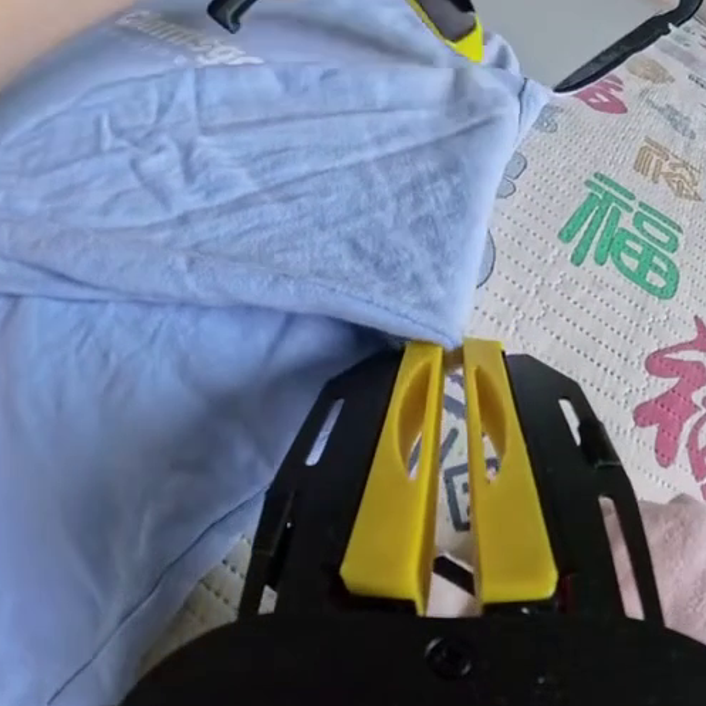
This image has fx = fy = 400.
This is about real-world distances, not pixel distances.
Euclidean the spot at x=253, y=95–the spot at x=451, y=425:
25 cm
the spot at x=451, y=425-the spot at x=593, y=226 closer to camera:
the spot at x=451, y=425
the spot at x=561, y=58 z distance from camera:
32 cm
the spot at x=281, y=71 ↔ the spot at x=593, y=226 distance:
25 cm
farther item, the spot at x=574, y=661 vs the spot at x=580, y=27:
the spot at x=580, y=27
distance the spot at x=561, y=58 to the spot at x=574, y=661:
49 cm
